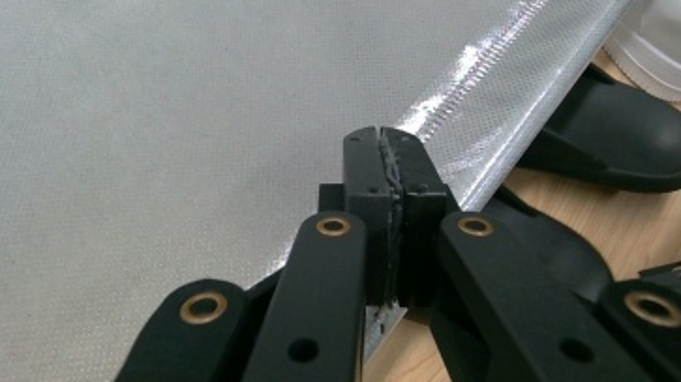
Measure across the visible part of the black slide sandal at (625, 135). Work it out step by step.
Real size ≈ 7.1 cm
Edge pixels: (601, 184), (647, 94)
Size in pixels = √((647 - 601)² + (184 - 94)²) = 101 px
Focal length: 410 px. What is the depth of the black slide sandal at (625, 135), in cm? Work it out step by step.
Distance from the camera = focal length · real size / size in pixels = 410 · 7.1 / 101 = 28.8 cm
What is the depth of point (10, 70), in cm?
17.9
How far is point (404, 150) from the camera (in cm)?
9.8
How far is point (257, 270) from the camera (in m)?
0.147
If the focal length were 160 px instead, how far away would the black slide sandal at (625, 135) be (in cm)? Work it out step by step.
Distance from the camera = focal length · real size / size in pixels = 160 · 7.1 / 101 = 11.2 cm
